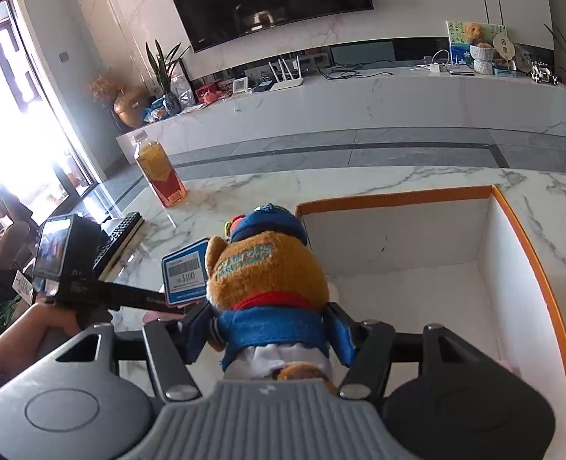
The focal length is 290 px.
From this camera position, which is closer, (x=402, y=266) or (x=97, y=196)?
(x=402, y=266)

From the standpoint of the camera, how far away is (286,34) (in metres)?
1.54

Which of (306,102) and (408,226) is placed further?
(306,102)

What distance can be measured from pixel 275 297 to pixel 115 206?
2078 millimetres

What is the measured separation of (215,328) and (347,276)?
0.27 metres

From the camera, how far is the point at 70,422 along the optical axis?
0.04 metres

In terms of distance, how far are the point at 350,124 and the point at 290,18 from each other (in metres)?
0.74

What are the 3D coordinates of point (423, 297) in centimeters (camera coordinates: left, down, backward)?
(-15.8, 7.5, -29.9)

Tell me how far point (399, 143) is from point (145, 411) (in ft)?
5.07

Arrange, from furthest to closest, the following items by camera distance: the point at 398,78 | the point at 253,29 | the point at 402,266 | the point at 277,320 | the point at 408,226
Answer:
the point at 253,29, the point at 398,78, the point at 402,266, the point at 408,226, the point at 277,320

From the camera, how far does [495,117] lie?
122.2 cm

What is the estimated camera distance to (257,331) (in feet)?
0.31

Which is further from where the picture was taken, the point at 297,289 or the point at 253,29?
the point at 253,29

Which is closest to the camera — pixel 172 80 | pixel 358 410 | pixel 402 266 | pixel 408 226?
pixel 358 410

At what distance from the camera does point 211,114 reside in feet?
6.02

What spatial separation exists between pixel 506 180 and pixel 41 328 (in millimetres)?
651

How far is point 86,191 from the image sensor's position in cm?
229.2

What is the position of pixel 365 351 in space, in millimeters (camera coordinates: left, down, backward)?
(-23, 33, -75)

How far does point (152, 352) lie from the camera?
70mm

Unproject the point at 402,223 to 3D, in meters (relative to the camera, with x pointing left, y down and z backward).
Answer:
(-0.124, -0.007, -0.289)

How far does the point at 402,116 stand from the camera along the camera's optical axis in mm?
1450

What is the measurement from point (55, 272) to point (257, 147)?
168.0 cm

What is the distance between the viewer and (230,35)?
5.112 feet
